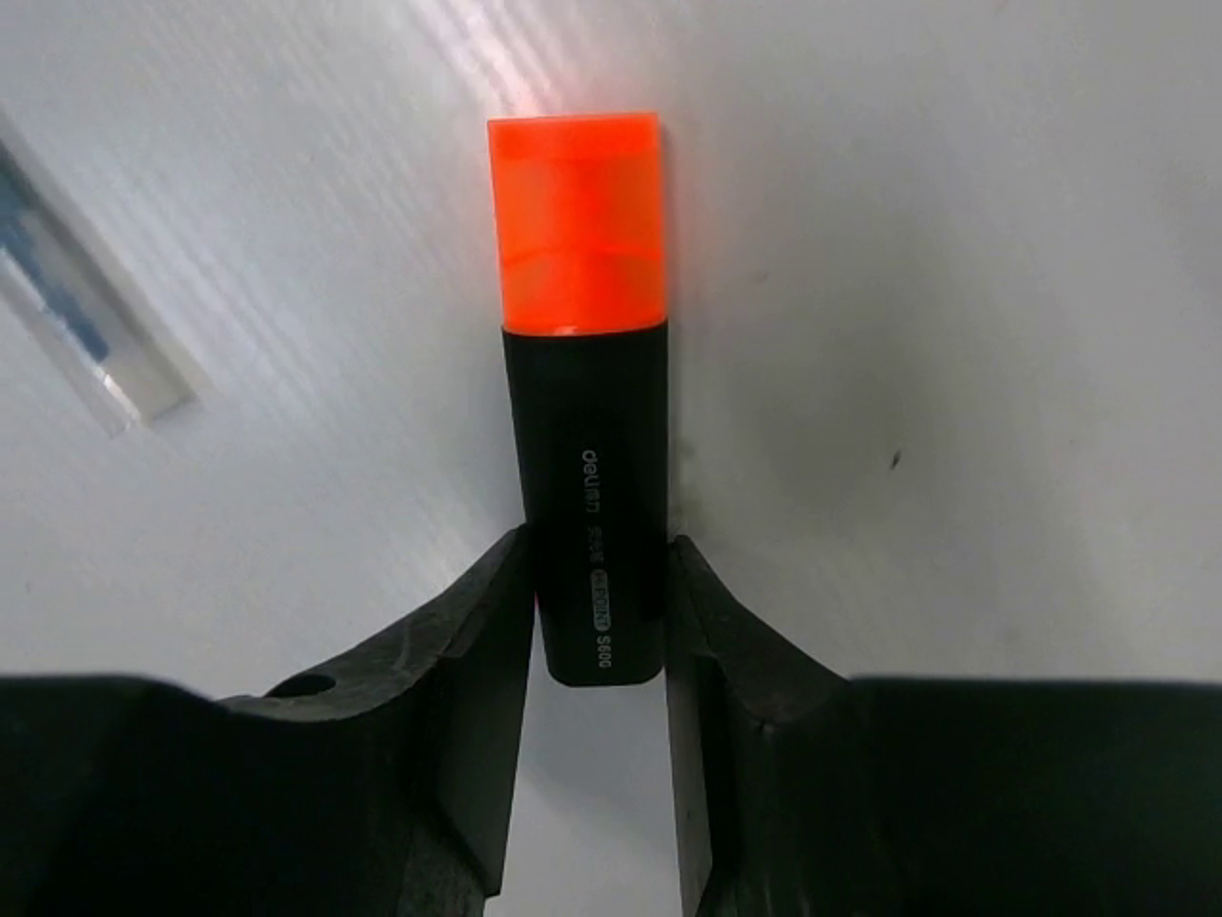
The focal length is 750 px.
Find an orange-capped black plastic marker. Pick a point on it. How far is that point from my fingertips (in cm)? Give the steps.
Where the fingertips would meet: at (598, 549), depth ≈ 14.9 cm
Orange-capped black plastic marker: at (575, 180), depth ≈ 10.6 cm
Ahead = object depth - fingertip depth = 10.6 - 14.9 = -4.3 cm
Right of the fingertips ≈ -0.2 cm
Down from the fingertips ≈ -5.8 cm
Distance = √(ahead² + right² + down²) = √((-4.3)² + (-0.2)² + (-5.8)²) = 7.2 cm
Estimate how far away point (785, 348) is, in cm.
13.3
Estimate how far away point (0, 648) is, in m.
0.160
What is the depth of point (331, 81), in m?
0.118
